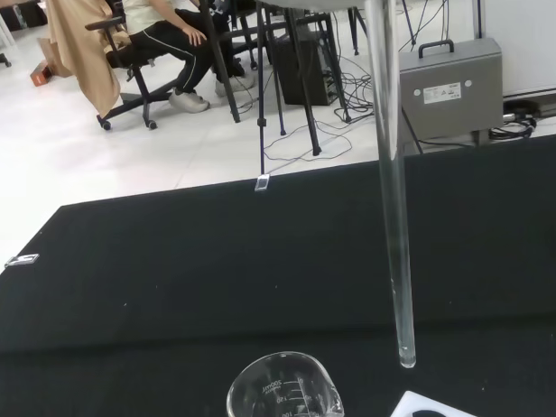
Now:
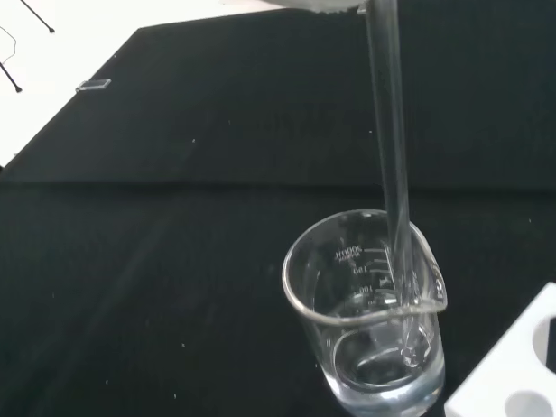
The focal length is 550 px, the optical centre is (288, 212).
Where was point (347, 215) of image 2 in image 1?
[270, 356]
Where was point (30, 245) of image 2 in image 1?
out of view
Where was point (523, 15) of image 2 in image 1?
[379, 191]
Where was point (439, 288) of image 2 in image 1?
[338, 404]
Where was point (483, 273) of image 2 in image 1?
[371, 393]
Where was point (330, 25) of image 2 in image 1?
[234, 200]
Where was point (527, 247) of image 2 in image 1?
[400, 370]
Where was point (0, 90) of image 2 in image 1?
out of view
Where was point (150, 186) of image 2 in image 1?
[88, 349]
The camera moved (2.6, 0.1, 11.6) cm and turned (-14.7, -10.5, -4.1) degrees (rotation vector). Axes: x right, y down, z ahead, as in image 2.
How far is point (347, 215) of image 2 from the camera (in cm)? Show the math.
Match in image 1: (270, 356)
Lens distortion: small
Corrected for the turn = (270, 356) rotated by (14.7, 10.5, 4.1) degrees = (366, 214)
Parallax in x = 366 - 347 = 19 px
Pixels from centre = 366 - 288 = 78 px
Depth = (focal length * move right - pixels from centre * move ahead) / parallax = (550 * 2.6 - 78 * 11.6) / 19 = (1430 - 904.8) / 19 = 525.2 / 19 = 27.6 cm
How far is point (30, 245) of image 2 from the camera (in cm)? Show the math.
Match in image 1: out of view, so can't triangulate
Estimated depth ~ 49.1 cm
